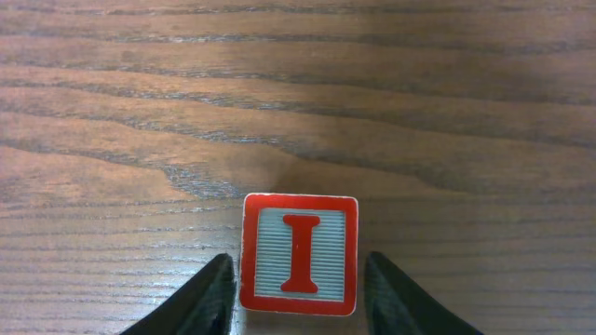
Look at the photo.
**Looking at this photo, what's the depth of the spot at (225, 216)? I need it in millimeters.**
Looking through the camera, the spot at (225, 216) is about 110 millimeters away.

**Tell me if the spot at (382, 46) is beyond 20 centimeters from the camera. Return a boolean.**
false

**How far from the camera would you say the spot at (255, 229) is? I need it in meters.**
The estimated depth of the spot at (255, 229) from the camera is 0.078 meters.

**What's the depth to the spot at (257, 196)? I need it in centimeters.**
Seen from the camera, the spot at (257, 196) lies at a depth of 8.0 centimeters.

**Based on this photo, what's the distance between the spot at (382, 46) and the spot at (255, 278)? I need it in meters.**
As the crow flies, the spot at (382, 46) to the spot at (255, 278) is 0.094 meters.

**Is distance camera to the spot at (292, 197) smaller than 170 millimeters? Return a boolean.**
true

